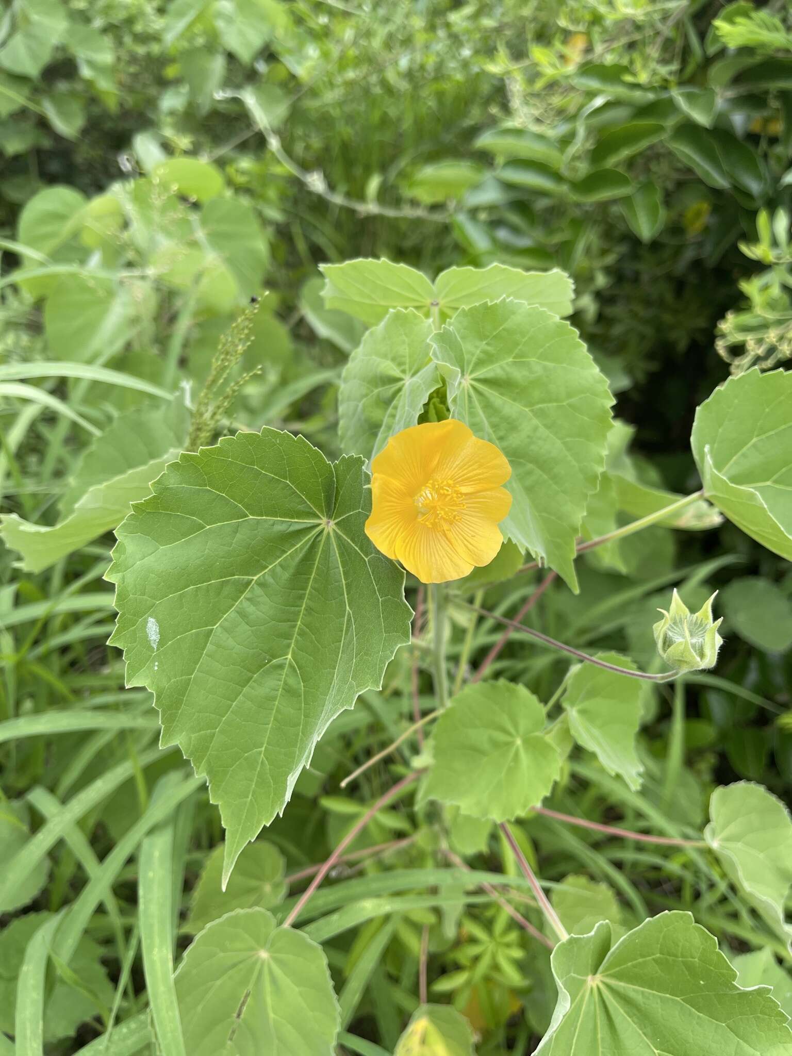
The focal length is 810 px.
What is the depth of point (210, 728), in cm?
19.7
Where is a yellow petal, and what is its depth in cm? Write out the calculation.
Location: (419, 452)
Edge pixels: (374, 475), (466, 426)
Size in pixels = √((466 − 374)² + (475 − 426)²) = 104 px
Actual size ≈ 2.5 cm
Depth = focal length × actual size / size in pixels = 810 × 2.5 / 104 = 19.5 cm
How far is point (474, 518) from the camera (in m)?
0.21
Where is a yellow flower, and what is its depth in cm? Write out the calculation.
Location: (437, 499)
Edge pixels: (433, 582), (444, 422)
Size in pixels = √((444 − 433)² + (582 − 422)²) = 160 px
Actual size ≈ 4.0 cm
Depth = focal length × actual size / size in pixels = 810 × 4.0 / 160 = 20.2 cm
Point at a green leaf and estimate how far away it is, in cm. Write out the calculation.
Location: (260, 610)
Edge pixels: (226, 876), (264, 429)
Size in pixels = √((264 − 226)² + (876 − 429)²) = 449 px
Actual size ≈ 11.2 cm
Depth = focal length × actual size / size in pixels = 810 × 11.2 / 449 = 20.2 cm
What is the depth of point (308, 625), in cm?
21.1
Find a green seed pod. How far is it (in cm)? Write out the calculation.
Location: (688, 636)
Edge pixels: (675, 590), (697, 670)
Size in pixels = √((697 − 675)² + (670 − 590)²) = 83 px
Actual size ≈ 2.1 cm
Depth = focal length × actual size / size in pixels = 810 × 2.1 / 83 = 20.5 cm
